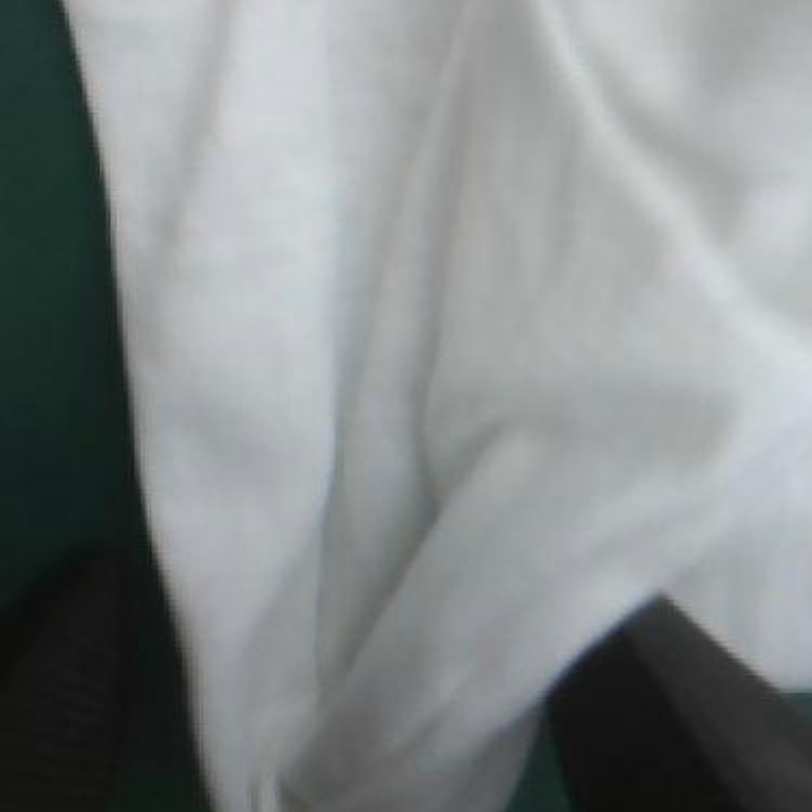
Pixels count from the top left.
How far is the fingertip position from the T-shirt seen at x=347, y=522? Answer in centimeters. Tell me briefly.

The gap is 1 centimeter.

